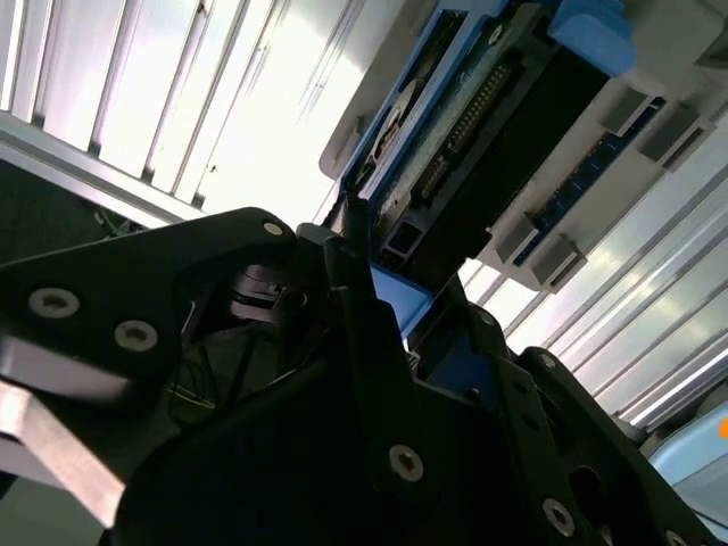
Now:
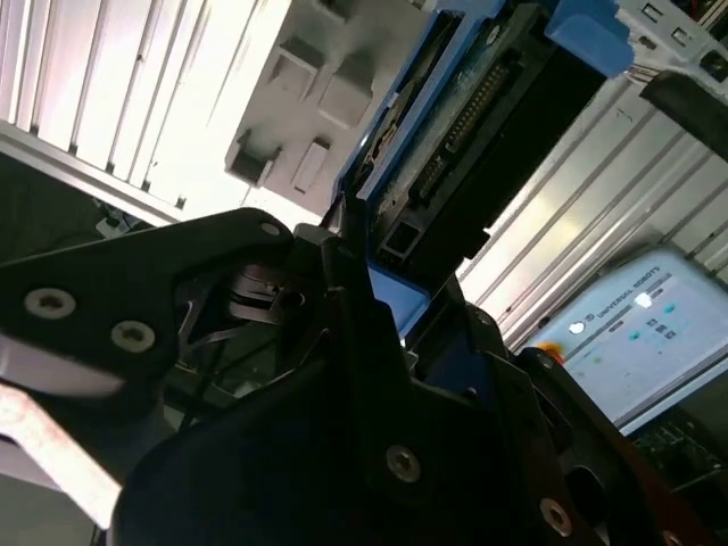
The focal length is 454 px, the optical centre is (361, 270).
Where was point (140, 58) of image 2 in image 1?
[203, 11]
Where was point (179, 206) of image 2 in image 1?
hidden
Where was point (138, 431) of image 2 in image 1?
on the gripper
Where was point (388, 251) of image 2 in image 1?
moved
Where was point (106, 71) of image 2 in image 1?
[150, 31]
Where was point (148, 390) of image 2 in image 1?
on the gripper
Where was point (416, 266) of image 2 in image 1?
moved
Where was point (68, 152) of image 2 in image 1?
[88, 153]
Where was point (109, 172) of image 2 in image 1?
[145, 182]
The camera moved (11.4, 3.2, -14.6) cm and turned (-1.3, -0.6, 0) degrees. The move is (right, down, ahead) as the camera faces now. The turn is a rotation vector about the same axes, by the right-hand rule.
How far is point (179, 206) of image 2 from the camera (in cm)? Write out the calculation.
In image 1: hidden, so can't triangulate
Depth ≈ 50.6 cm
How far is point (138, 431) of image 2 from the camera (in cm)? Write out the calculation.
In image 1: it moves with the camera, so can't triangulate
Depth ≈ 6.5 cm
